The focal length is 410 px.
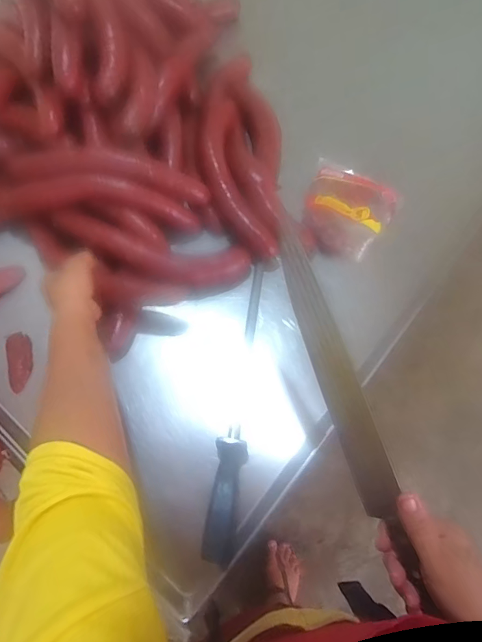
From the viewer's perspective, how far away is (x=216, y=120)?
65.7cm

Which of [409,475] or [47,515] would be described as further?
[409,475]

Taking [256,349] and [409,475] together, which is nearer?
[256,349]

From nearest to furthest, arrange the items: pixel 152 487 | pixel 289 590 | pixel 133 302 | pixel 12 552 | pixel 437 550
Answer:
pixel 12 552 < pixel 437 550 < pixel 152 487 < pixel 133 302 < pixel 289 590

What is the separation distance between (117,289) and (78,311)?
0.316 feet

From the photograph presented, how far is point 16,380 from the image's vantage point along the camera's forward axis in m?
0.526

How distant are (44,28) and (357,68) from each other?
107.8 centimetres

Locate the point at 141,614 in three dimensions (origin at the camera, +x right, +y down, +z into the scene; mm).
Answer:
(-57, 169, 238)

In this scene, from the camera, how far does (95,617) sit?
21.3 cm

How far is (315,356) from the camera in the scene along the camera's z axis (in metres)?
0.379

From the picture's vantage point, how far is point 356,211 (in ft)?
1.914

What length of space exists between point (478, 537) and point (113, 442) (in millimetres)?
1472

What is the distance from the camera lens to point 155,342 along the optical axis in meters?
0.563

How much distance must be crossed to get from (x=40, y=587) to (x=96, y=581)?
0.097 feet

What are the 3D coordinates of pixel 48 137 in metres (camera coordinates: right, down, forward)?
(-0.279, -0.266, 0.600)

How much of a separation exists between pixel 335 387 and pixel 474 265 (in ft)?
5.197

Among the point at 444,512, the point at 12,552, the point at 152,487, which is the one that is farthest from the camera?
the point at 444,512

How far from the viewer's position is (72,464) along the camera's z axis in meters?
0.308

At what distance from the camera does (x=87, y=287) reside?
1.586 feet

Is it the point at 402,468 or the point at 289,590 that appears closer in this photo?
the point at 289,590

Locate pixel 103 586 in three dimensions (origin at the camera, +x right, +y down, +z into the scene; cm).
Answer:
(-7.7, 14.9, 23.0)

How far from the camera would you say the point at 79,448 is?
321mm

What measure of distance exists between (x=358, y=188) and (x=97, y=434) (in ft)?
1.621
